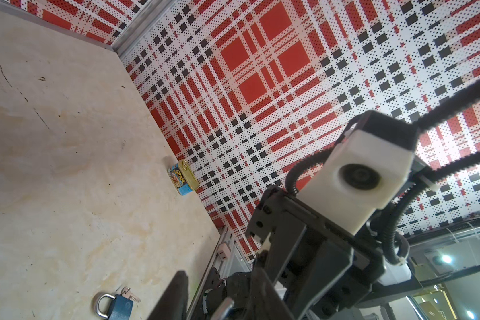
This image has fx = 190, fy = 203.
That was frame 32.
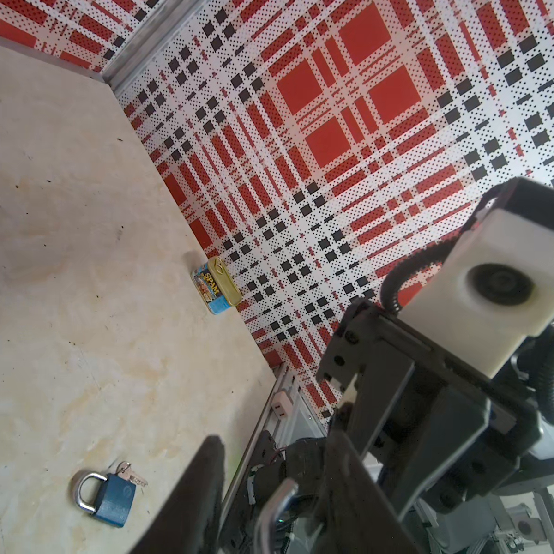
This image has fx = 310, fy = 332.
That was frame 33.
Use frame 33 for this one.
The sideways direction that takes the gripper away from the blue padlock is right.
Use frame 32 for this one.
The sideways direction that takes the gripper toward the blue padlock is left.
